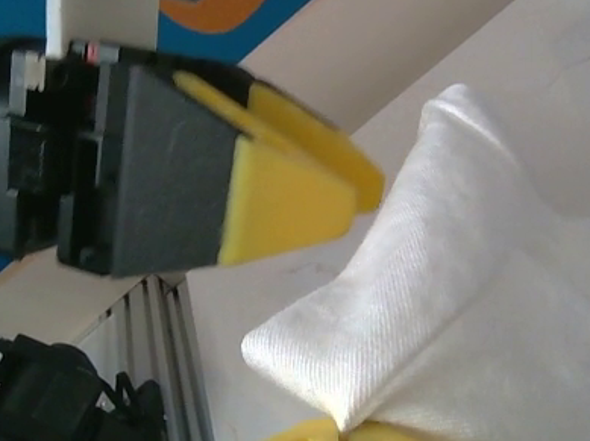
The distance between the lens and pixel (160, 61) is 0.19 m.
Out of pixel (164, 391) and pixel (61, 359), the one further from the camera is pixel (164, 391).
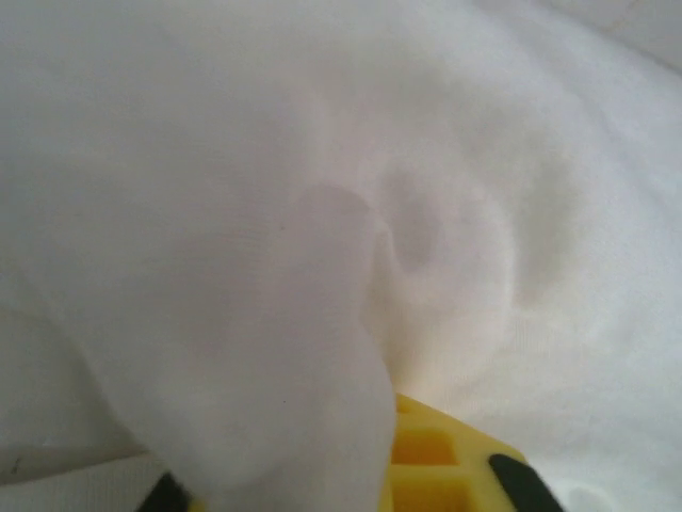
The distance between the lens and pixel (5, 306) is 0.07 m.
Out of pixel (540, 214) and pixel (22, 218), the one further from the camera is pixel (540, 214).
